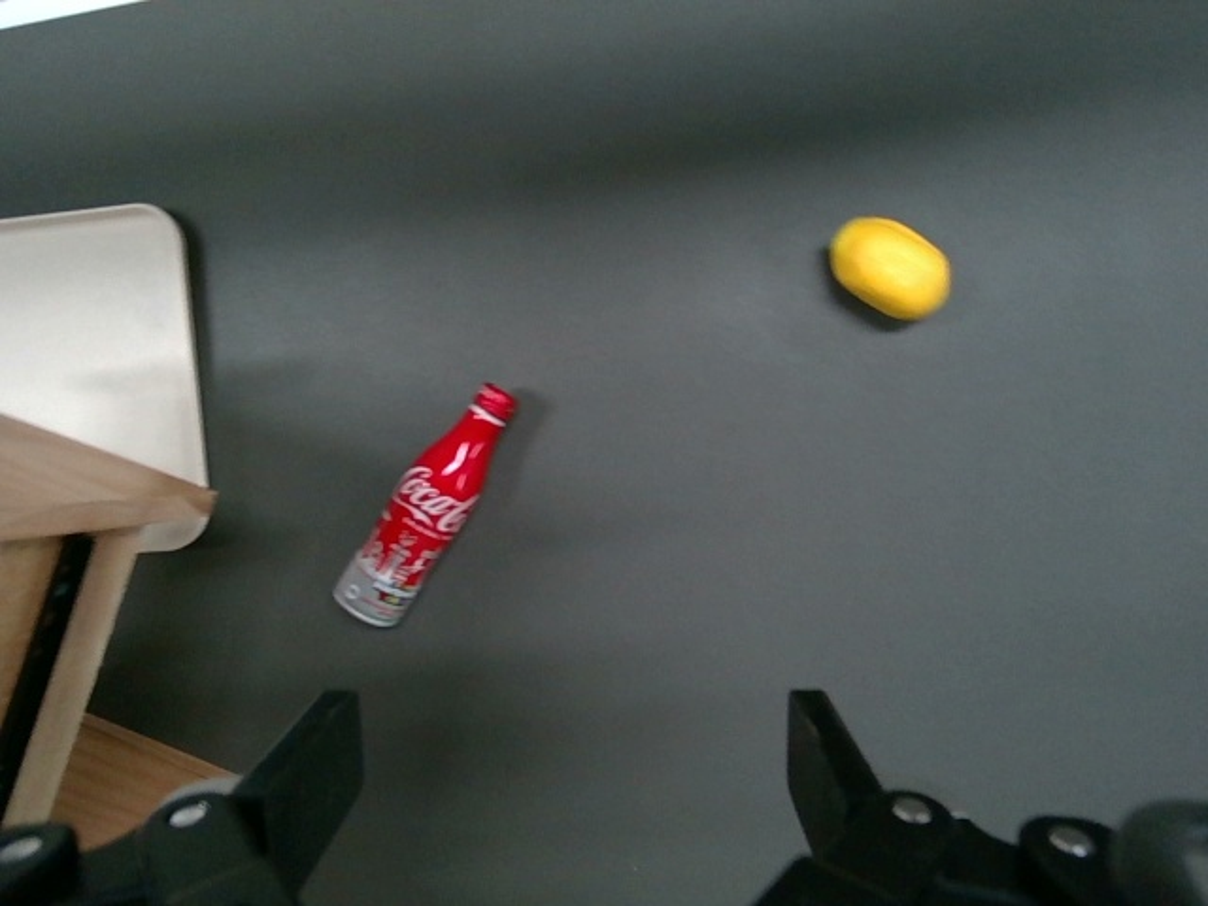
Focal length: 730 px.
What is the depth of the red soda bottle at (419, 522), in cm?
52.3
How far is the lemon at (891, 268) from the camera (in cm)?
49.4
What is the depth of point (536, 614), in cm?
55.2
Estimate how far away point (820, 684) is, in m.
0.536
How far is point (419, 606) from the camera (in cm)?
56.0
